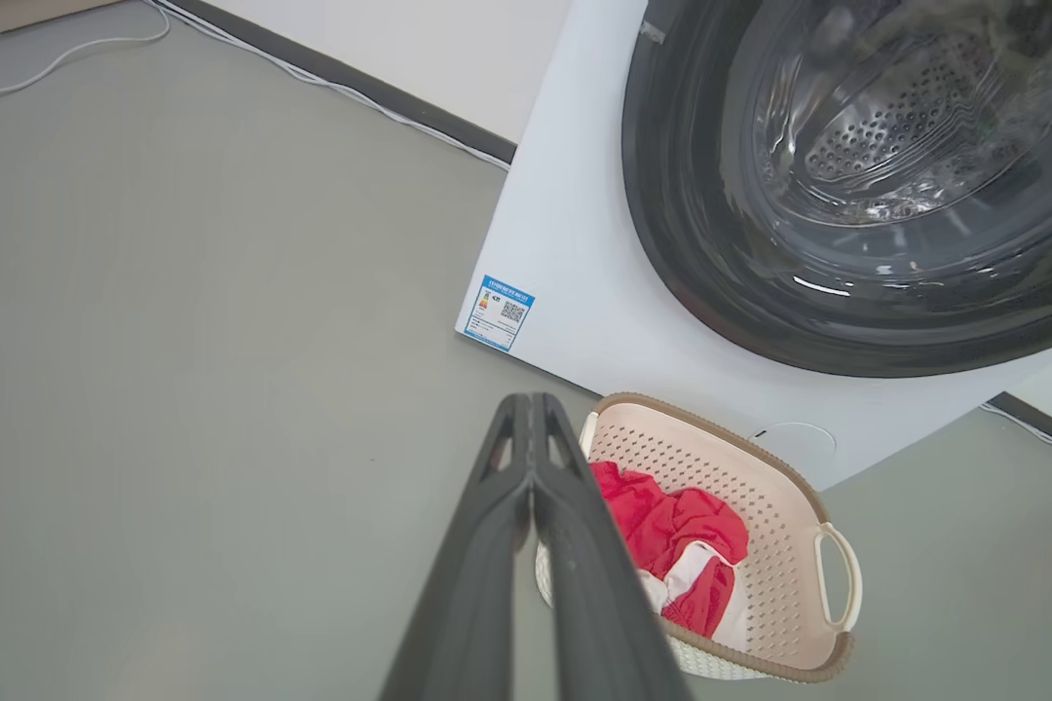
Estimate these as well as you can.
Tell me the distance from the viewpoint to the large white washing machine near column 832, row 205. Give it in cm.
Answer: 47.5 cm
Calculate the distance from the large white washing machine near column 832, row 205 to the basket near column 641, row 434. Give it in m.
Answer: 0.319 m
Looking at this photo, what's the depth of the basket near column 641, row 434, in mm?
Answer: 586 mm
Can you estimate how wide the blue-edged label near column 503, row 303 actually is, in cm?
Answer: 6.8 cm
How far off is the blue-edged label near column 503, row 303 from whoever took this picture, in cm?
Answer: 62.0 cm
